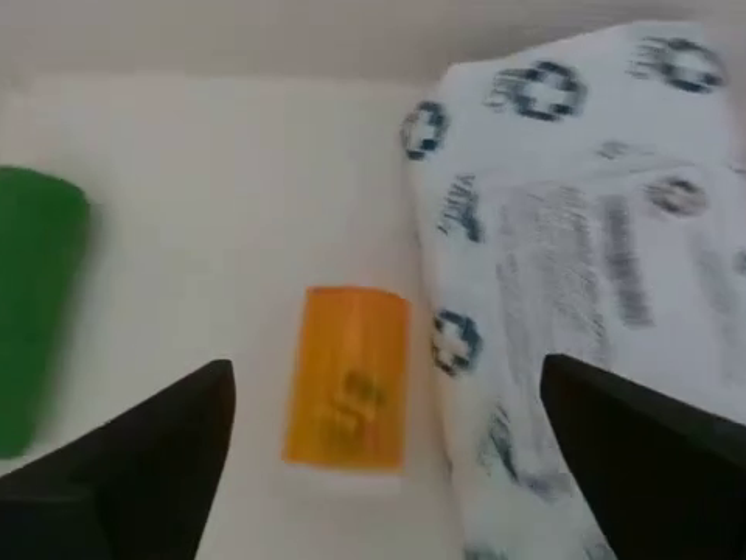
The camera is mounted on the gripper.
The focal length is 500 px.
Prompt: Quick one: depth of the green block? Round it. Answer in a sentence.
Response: The camera sees the green block at a depth of 20 cm.

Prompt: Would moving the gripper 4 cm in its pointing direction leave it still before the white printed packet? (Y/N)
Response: Y

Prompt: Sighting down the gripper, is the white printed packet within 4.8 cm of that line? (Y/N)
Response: N

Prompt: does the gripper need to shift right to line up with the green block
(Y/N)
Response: N

